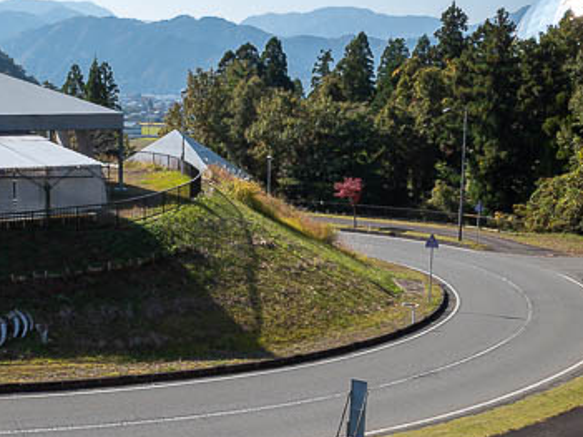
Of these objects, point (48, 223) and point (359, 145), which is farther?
point (359, 145)

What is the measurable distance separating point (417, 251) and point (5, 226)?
83.7 ft

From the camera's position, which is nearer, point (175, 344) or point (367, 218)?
point (175, 344)

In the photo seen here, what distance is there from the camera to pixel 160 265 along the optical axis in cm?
2895

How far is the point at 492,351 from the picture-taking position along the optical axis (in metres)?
27.5

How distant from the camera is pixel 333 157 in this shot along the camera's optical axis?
69.5 m

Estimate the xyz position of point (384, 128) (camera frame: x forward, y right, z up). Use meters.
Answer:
(71.66, 7.99, 7.82)

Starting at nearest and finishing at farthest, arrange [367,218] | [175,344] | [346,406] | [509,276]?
[346,406] → [175,344] → [509,276] → [367,218]

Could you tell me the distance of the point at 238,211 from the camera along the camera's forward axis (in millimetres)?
36669

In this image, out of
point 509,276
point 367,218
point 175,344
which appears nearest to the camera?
point 175,344

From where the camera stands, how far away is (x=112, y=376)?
879 inches

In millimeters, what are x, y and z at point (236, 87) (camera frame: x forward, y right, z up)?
(78728, -5390, 12727)

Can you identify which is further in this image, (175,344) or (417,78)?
(417,78)

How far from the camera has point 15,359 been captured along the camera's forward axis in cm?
2297

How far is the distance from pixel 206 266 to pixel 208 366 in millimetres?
6610

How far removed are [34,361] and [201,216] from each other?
11.8 metres

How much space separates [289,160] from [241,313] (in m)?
42.1

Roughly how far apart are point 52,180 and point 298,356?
1150cm

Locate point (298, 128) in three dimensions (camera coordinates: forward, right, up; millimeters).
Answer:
(68120, 473, 7487)

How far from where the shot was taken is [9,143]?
101 feet

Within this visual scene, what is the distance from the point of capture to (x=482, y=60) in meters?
66.1

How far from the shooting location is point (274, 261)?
104 ft

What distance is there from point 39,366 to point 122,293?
4.72 m
